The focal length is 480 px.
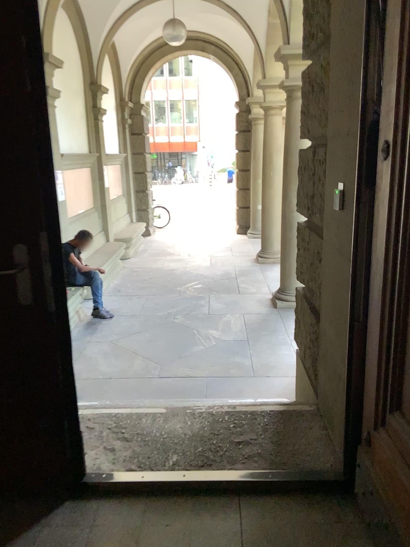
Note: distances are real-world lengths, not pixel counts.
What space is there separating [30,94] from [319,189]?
1.70 m

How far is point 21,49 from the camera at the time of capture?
1.66 m

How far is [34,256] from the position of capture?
1.82 meters

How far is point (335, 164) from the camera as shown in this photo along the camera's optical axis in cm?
253

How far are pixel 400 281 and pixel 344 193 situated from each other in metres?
0.64

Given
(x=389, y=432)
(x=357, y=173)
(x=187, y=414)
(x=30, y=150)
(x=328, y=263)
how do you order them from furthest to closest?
(x=187, y=414)
(x=328, y=263)
(x=357, y=173)
(x=30, y=150)
(x=389, y=432)

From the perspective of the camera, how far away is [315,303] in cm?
303

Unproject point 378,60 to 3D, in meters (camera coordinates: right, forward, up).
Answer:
(0.59, 1.62, 0.72)

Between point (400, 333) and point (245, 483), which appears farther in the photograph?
point (245, 483)

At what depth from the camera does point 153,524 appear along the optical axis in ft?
6.35

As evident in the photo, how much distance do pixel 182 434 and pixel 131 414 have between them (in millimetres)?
394

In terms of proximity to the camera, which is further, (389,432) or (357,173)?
(357,173)

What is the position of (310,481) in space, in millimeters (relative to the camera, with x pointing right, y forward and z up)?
(467, 2113, -916)

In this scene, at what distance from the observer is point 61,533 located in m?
1.90

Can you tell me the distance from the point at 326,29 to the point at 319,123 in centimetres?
49

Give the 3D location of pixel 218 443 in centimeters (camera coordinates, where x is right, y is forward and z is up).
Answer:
(7, 239, -85)

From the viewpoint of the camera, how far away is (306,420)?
2.56 metres

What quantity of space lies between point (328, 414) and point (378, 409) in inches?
35.7

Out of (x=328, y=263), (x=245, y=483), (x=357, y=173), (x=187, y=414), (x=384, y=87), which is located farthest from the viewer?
(x=187, y=414)

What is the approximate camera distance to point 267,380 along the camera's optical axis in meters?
4.63

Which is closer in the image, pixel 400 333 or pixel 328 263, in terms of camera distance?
pixel 400 333

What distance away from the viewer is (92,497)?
2.10 m

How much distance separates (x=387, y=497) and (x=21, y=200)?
5.45 feet
